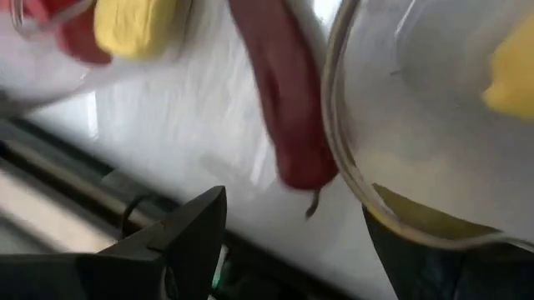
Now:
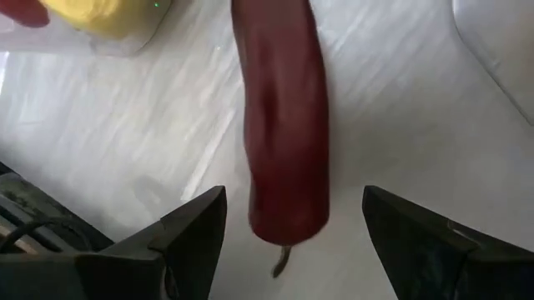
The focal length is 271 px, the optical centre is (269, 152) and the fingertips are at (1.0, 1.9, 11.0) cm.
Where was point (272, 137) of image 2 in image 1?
[277, 109]
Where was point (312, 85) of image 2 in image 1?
[301, 62]
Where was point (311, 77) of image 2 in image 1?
[299, 56]
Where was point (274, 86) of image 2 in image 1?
[272, 73]
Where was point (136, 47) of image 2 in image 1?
[173, 56]
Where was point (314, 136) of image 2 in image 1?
[313, 96]
